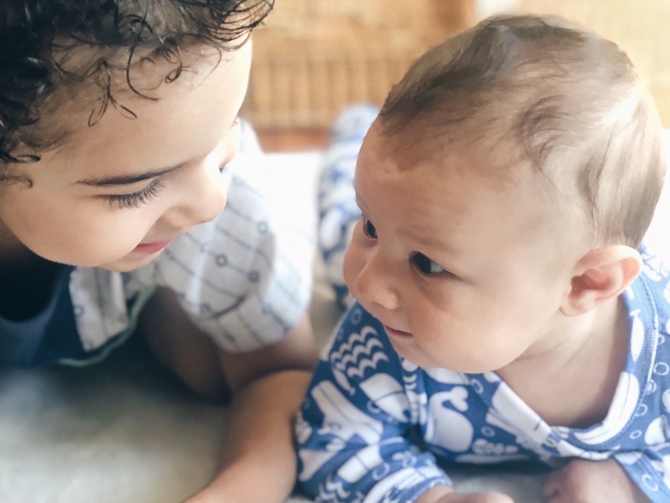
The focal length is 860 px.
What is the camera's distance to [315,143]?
1564 mm

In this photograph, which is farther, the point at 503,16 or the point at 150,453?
the point at 150,453

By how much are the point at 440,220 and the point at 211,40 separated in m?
0.16

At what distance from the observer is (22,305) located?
71cm

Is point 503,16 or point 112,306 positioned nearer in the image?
point 503,16

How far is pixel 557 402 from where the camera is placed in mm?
622

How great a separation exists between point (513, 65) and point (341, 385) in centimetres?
28

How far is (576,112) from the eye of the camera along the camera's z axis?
1.61 feet

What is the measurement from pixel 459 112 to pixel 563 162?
6 centimetres

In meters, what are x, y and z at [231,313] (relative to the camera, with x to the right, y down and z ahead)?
(-0.09, 0.05, 0.73)

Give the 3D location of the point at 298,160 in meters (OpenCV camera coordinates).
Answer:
(-0.05, -0.12, 1.15)

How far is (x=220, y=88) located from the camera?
1.61 ft

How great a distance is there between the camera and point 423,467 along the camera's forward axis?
640 millimetres

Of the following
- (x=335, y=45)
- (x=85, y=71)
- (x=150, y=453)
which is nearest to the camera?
(x=85, y=71)

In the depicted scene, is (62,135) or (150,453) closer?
(62,135)

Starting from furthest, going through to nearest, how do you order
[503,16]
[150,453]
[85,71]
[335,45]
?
[335,45] > [150,453] > [503,16] > [85,71]

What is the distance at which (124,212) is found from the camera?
0.51 metres

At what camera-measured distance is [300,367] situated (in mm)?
772

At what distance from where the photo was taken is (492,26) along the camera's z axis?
0.53m

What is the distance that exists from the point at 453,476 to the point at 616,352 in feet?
0.54

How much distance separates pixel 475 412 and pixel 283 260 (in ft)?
0.66

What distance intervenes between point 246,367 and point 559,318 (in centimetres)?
29

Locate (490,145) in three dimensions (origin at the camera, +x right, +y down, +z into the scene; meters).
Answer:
(0.09, -0.06, 0.49)
